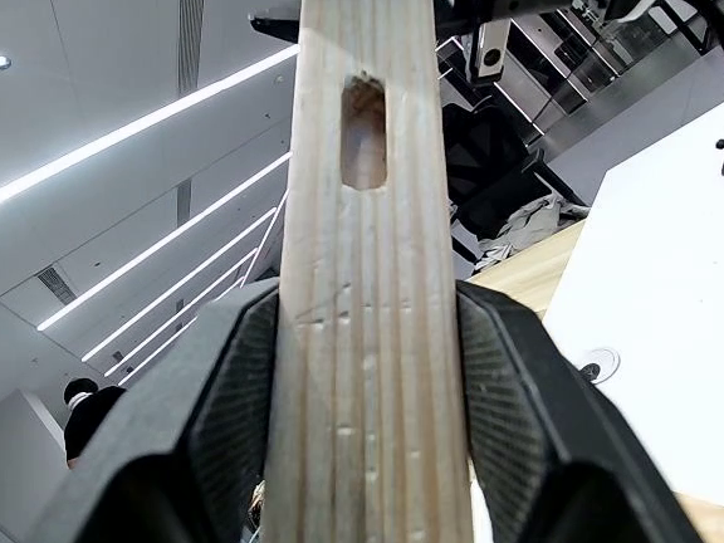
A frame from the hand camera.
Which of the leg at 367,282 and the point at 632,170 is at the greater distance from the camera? The point at 632,170.
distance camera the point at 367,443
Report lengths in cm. About 7.1 cm.
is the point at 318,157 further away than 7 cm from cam Yes.
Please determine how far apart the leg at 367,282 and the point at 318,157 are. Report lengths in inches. About 1.3 in.
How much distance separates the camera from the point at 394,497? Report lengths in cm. About 6.8 cm.
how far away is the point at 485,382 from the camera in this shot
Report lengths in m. About 0.068 m.
